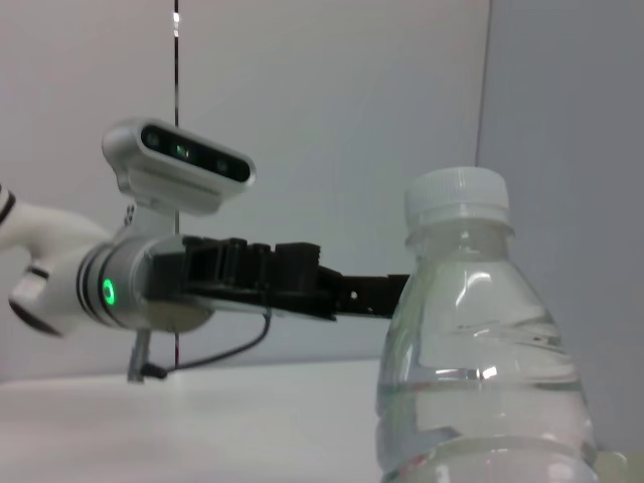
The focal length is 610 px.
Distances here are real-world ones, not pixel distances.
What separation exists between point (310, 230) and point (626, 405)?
0.411 meters

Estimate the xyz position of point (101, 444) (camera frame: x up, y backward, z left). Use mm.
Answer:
(-191, -584, 216)

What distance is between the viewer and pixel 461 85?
0.809 meters

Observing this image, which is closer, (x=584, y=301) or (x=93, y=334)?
(x=584, y=301)

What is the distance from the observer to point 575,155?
0.632m

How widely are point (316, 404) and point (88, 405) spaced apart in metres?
0.251

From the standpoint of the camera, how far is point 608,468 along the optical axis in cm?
47.6

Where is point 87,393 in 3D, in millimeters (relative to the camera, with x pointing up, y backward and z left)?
(-172, -701, 275)

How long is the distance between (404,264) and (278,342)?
0.202m

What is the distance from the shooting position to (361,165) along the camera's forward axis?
0.798 meters

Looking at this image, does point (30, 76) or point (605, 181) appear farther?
point (30, 76)

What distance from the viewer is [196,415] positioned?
25.98 inches

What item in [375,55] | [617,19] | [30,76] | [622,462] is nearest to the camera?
[622,462]

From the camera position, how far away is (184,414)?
661 mm

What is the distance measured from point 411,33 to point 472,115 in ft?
0.446

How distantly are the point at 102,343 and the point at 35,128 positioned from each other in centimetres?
26.5

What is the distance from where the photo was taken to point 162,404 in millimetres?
683

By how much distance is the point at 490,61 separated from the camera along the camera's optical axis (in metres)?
0.786

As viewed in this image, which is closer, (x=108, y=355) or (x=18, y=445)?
(x=18, y=445)

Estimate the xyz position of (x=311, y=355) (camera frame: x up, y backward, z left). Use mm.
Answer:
(-154, -832, 24)

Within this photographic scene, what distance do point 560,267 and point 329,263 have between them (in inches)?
11.49

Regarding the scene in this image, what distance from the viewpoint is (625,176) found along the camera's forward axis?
0.566 meters

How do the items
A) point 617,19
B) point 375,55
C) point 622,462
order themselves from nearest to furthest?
point 622,462 → point 617,19 → point 375,55
